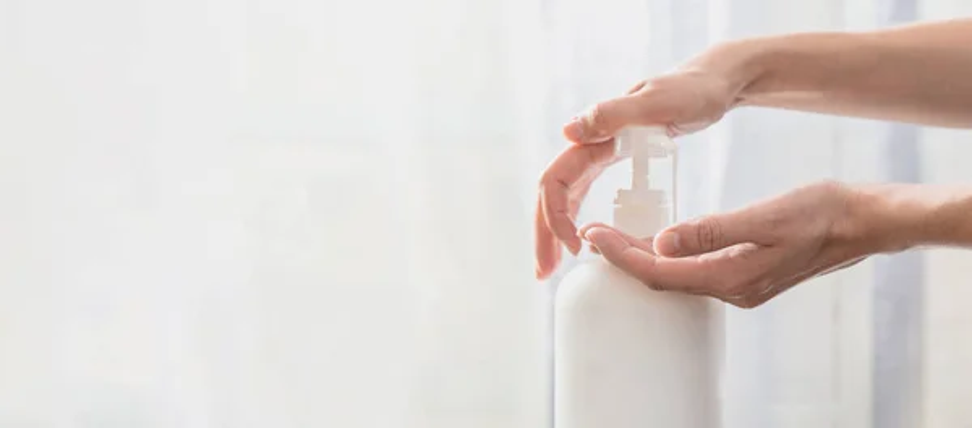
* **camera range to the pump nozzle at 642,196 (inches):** 35
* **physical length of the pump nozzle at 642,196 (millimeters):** 59
